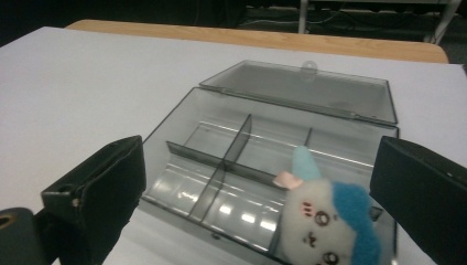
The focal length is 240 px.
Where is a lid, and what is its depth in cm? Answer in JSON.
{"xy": [344, 96], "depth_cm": 27.2}
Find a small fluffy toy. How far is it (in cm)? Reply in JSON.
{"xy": [328, 236], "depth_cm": 13.2}
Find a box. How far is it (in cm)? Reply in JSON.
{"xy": [264, 108], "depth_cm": 22.8}
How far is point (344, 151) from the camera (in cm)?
21.9
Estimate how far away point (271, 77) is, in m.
0.315
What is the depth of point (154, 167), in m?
0.215
